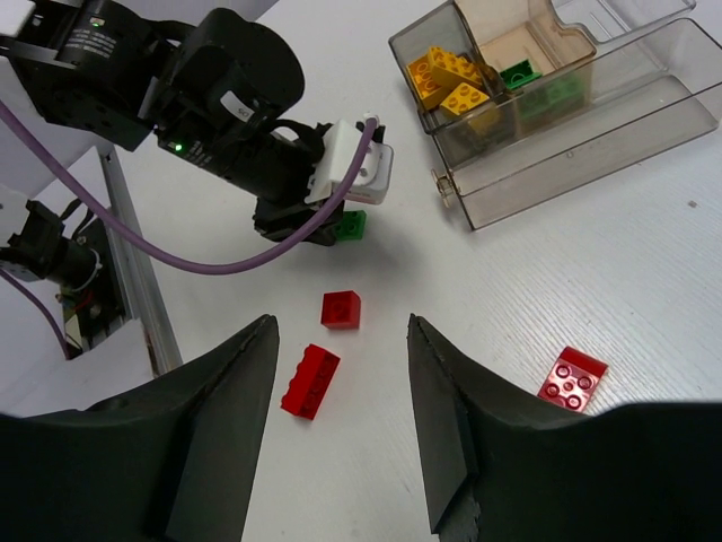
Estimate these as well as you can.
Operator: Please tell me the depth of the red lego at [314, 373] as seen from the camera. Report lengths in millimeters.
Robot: 398 millimeters
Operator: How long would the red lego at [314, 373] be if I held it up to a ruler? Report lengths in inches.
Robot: 2.4 inches
